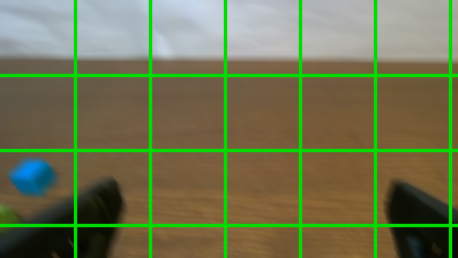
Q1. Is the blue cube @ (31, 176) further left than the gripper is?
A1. Yep.

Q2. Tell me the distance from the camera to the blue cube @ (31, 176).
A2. 29.9 cm.

